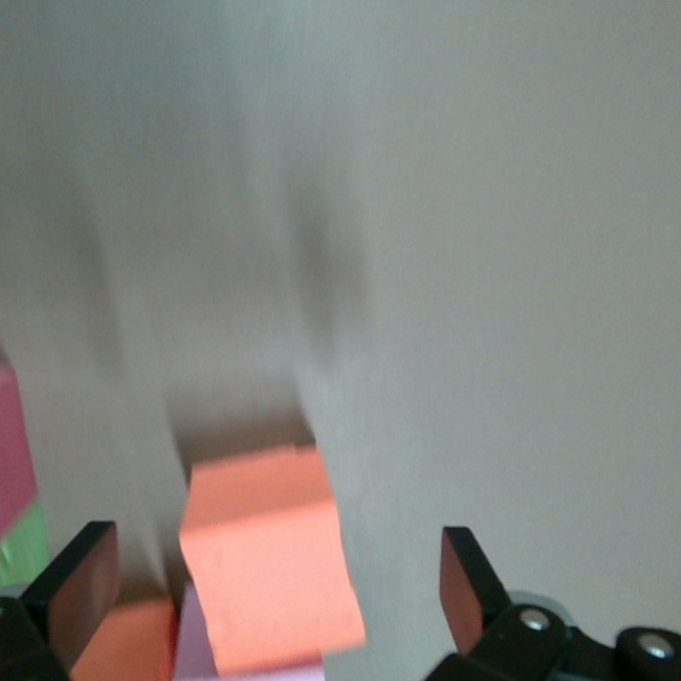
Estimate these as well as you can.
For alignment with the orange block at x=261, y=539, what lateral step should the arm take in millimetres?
8 millimetres left
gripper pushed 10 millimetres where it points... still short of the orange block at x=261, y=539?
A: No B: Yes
B
